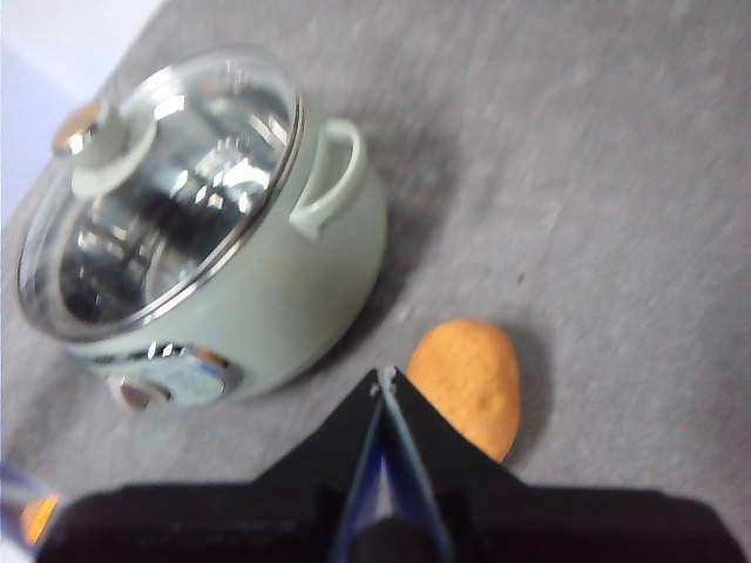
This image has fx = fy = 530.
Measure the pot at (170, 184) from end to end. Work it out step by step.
True size ≈ 21.4 cm
Edges: (72, 114), (329, 347)
Apparent size = √((329 − 72)² + (347 − 114)²) = 347 px
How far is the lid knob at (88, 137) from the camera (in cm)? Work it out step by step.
True size ≈ 3.8 cm
Edges: (67, 157), (117, 113)
Apparent size = √((117 − 67)² + (157 − 113)²) = 67 px
Distance from the camera = focal length × true size / apparent size = 530 × 3.8 / 67 = 30.1 cm
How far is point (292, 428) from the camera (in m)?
0.380
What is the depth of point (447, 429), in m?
0.098
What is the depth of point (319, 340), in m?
0.356
